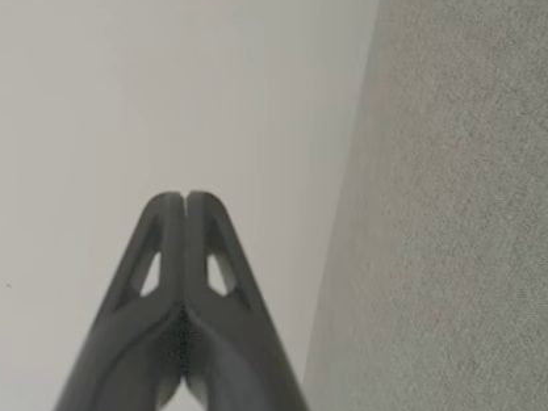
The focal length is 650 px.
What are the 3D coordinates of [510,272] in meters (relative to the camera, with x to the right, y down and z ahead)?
(0.083, 0.022, 0.252)

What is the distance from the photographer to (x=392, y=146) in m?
0.373

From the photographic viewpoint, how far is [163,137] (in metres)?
0.580

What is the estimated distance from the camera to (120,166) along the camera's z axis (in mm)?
585

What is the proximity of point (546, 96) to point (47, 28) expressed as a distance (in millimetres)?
403

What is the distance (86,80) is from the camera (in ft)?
1.743

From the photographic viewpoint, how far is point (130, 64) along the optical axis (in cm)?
53.3

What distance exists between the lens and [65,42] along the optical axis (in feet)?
1.671

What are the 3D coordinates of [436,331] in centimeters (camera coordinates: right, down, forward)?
(7.1, 5.5, 31.7)

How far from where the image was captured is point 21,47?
50.3 centimetres

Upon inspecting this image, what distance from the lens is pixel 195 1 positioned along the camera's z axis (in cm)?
51.7

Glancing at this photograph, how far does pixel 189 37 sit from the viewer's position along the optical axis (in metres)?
0.532

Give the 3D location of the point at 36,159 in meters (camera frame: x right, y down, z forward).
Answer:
(-0.213, -0.039, 0.562)
